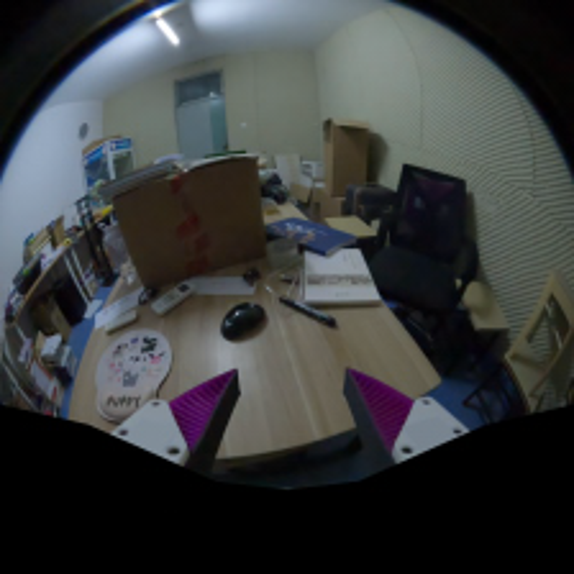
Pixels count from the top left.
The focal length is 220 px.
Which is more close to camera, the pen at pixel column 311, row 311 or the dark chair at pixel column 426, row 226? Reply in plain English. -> The nearer to the camera, of the pen at pixel column 311, row 311 and the dark chair at pixel column 426, row 226, is the pen.
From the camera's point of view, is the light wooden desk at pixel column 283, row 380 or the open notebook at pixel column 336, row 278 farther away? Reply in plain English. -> Of the open notebook at pixel column 336, row 278 and the light wooden desk at pixel column 283, row 380, the one with the larger depth is the open notebook.
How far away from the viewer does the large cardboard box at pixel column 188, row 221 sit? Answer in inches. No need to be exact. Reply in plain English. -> The large cardboard box at pixel column 188, row 221 has a depth from the camera of 22 inches.
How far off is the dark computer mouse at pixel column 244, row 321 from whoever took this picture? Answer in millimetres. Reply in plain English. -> The distance between the lens and the dark computer mouse at pixel column 244, row 321 is 450 millimetres.
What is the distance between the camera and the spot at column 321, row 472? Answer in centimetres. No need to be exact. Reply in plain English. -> Measured from the camera, the spot at column 321, row 472 is 71 centimetres away.
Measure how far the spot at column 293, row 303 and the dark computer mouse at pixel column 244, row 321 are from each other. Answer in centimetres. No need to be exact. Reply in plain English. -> Straight-line distance, the spot at column 293, row 303 to the dark computer mouse at pixel column 244, row 321: 12 centimetres.
